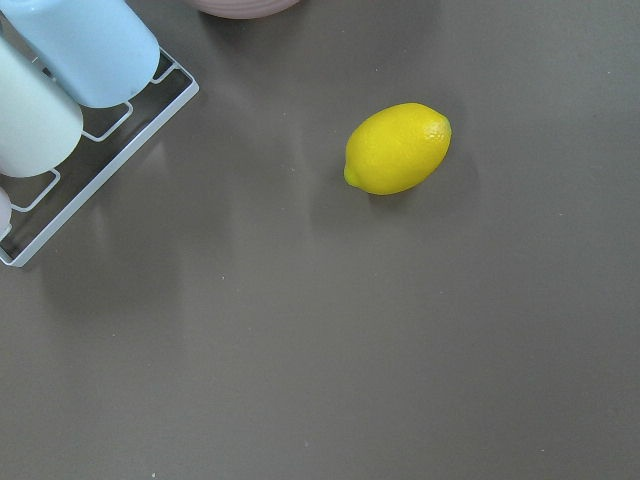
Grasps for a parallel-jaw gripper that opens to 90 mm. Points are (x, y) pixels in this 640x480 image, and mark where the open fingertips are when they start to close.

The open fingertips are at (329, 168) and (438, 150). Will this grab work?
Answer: No

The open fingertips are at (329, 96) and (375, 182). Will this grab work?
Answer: No

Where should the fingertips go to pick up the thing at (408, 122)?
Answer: [[372, 109], [418, 197]]

